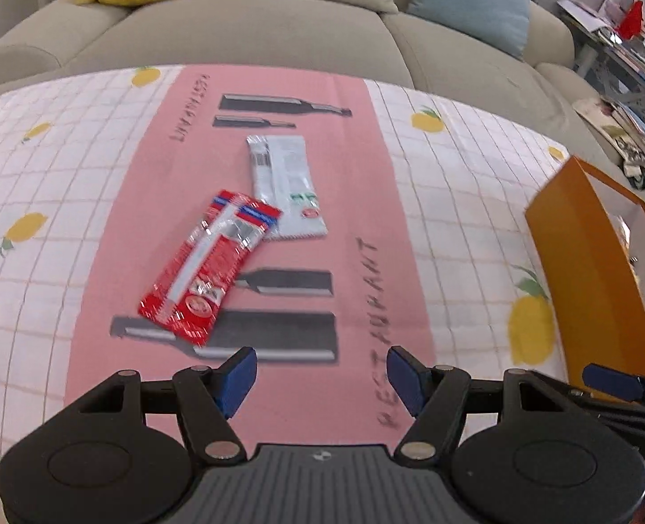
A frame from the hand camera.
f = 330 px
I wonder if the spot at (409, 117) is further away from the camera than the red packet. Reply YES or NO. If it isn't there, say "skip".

YES

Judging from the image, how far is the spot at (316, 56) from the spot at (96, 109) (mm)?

358 millimeters

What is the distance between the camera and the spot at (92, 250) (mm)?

235 millimeters

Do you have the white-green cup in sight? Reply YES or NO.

NO

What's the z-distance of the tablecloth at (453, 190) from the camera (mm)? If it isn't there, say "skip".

360 millimeters

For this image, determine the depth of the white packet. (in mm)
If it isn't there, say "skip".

302 millimeters

